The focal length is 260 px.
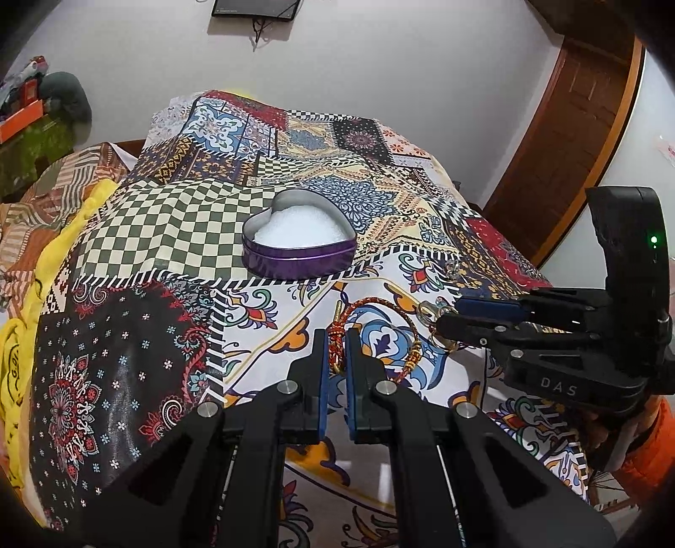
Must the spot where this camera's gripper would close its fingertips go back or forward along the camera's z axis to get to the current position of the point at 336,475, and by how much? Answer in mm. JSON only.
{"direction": "back", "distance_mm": 40}

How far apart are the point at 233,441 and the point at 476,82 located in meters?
1.993

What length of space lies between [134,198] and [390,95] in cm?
148.0

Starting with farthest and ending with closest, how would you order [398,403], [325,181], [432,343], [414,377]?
[325,181]
[432,343]
[414,377]
[398,403]

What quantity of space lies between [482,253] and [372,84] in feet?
4.371

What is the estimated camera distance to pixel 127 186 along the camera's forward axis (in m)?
0.298

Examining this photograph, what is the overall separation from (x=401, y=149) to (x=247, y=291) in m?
0.650

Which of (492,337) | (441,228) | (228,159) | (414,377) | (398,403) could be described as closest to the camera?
(398,403)

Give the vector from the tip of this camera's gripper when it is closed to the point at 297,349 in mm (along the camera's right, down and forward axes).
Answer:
(-28, 19, 41)

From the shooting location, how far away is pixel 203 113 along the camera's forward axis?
1.305 feet

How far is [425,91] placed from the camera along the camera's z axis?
1.238m

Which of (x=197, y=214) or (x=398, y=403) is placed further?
(x=197, y=214)

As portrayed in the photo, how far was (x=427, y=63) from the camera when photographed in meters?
1.089

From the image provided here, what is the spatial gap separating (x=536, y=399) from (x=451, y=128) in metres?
1.847

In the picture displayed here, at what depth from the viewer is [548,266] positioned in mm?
978

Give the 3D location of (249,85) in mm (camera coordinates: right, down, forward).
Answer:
(-453, -947, 1014)

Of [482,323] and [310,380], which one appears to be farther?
[482,323]

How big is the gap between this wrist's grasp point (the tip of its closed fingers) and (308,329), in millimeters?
60

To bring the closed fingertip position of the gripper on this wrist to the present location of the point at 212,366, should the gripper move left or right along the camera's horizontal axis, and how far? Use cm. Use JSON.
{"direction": "left", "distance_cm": 8.0}

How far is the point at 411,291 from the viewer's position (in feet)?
0.653

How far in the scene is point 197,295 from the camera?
18.2 centimetres

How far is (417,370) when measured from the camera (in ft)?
0.464

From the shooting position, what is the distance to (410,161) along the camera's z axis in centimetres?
65.6

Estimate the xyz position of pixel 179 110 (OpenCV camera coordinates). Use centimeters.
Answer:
(-33.9, -34.4, 39.5)

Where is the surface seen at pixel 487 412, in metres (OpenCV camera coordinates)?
(0.088, 0.083, 0.117)

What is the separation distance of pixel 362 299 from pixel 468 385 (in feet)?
0.321

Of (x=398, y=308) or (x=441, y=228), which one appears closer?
(x=398, y=308)
